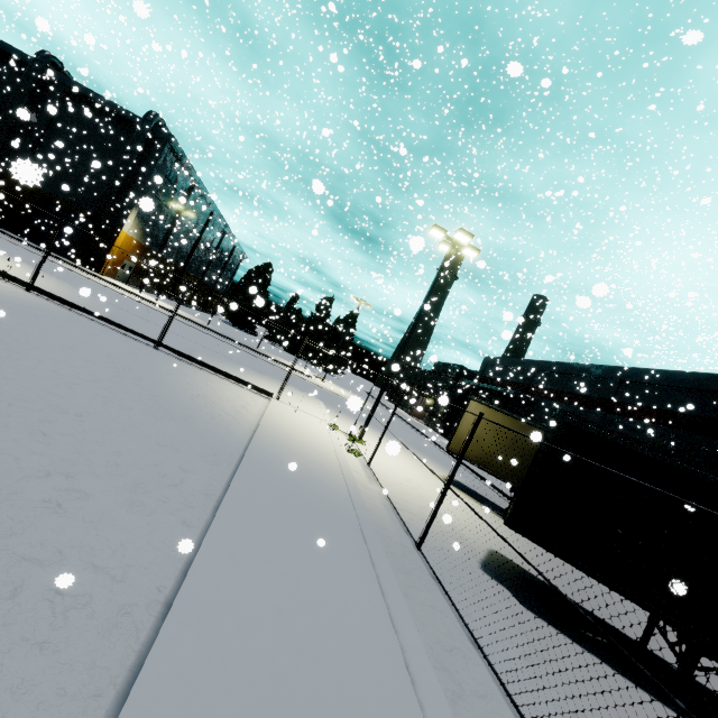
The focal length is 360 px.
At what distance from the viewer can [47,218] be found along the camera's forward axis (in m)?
35.3

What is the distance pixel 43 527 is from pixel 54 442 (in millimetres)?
1935

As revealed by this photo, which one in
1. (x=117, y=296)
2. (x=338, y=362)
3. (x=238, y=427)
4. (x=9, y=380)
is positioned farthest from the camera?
(x=338, y=362)

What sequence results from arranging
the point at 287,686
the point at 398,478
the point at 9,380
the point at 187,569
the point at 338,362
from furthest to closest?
the point at 338,362, the point at 398,478, the point at 9,380, the point at 187,569, the point at 287,686

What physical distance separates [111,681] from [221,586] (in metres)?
1.18

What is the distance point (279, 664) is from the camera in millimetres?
3121

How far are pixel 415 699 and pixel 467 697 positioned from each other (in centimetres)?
102

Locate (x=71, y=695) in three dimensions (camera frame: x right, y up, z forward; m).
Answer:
(-1.90, -2.22, 2.38)

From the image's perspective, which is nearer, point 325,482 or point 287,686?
point 287,686

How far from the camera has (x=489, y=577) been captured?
7.75m

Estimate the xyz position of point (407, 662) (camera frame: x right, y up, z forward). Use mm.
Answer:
(523, -3254, 3850)

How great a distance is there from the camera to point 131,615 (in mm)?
3096

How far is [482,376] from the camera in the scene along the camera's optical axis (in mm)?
42281

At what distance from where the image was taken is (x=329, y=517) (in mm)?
6469

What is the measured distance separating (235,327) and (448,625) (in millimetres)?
77749

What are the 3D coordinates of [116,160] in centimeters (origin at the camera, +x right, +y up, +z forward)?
(-2423, 1975, 3581)

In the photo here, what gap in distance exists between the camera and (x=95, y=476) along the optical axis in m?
4.73

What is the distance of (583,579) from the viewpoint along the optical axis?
38.1 ft

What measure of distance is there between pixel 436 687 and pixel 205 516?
3.42 metres

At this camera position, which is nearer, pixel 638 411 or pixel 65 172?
pixel 638 411

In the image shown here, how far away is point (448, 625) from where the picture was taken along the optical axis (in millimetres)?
5223

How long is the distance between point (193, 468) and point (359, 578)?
332cm
